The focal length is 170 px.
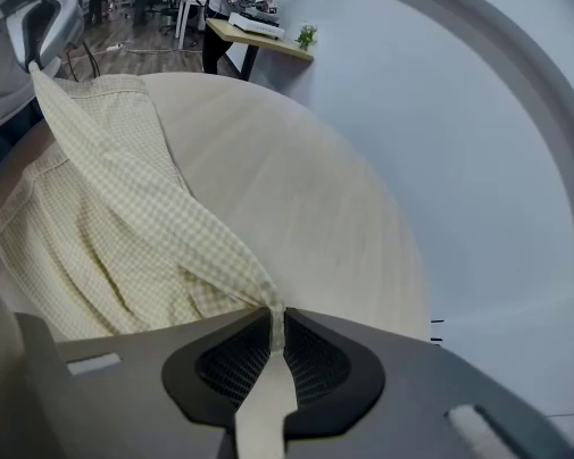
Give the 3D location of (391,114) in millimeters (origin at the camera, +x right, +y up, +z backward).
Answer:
(479, 521, -622)

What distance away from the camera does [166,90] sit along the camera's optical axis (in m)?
0.24

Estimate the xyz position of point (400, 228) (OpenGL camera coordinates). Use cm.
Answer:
(27.0, 0.1, -36.6)

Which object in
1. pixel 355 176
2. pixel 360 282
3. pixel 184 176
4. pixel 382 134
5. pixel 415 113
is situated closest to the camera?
pixel 184 176

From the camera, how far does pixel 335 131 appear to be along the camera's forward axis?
414 mm

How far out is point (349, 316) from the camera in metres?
0.22

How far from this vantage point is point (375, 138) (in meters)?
0.73

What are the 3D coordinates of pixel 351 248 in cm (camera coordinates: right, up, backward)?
(10.5, -3.1, -27.0)

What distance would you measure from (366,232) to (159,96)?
0.47 meters

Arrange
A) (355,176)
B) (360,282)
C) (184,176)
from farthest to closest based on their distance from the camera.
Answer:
1. (355,176)
2. (360,282)
3. (184,176)

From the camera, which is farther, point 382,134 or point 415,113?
point 382,134

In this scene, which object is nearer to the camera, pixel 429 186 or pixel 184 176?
pixel 184 176

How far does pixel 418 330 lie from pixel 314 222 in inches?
12.61

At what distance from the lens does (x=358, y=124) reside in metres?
0.77

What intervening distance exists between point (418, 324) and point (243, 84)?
2.222 feet

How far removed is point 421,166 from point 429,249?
385 mm

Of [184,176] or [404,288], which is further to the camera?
[404,288]

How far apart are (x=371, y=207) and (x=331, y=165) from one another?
121 mm

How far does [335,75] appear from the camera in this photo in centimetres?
74.0

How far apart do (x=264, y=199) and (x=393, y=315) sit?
294mm

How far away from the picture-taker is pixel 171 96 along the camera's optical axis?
23.7 cm

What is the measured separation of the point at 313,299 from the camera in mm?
208

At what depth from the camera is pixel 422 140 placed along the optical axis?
56.6cm
